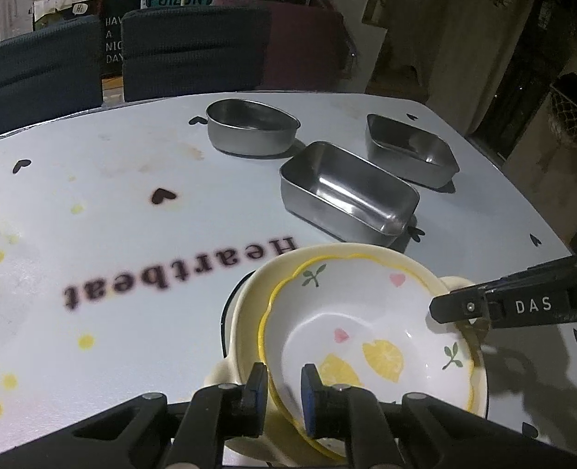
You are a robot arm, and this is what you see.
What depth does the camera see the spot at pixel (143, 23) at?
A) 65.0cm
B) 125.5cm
A
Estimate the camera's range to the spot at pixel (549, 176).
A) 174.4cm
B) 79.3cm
A
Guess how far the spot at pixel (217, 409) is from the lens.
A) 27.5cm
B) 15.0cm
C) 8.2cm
C
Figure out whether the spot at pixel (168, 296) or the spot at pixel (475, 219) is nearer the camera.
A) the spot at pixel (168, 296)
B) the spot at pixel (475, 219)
A
